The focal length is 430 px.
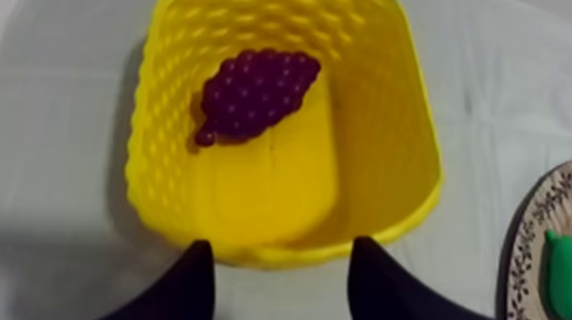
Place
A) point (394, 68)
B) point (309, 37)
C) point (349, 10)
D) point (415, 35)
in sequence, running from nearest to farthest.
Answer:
point (394, 68) → point (349, 10) → point (309, 37) → point (415, 35)

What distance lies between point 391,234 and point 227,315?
15.3cm

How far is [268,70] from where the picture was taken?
1.132 feet

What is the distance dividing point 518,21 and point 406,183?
0.370 m

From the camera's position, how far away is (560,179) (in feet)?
1.259

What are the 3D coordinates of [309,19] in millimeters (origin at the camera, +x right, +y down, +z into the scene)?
(21, -128, 372)

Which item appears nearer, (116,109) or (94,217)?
(94,217)

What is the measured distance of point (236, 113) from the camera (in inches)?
13.01

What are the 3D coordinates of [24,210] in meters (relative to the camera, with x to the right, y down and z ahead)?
(-0.233, 0.045, 0.326)

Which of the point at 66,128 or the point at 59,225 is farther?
the point at 66,128

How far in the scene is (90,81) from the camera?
38.5cm

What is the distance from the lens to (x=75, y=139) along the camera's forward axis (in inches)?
14.13

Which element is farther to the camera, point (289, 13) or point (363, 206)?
point (289, 13)

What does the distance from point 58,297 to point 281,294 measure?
0.606ft

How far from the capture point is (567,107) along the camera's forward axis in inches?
17.27

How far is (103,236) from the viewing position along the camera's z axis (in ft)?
1.069

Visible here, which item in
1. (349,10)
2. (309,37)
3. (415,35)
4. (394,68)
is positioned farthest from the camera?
(415,35)

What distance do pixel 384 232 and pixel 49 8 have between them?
0.442m

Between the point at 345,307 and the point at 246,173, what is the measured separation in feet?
0.456

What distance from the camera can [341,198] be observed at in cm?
35.9

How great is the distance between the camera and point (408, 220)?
23.6 cm

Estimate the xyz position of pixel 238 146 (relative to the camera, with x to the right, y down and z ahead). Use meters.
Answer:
(-0.041, -0.012, 0.371)

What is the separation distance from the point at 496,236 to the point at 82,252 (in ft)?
1.216
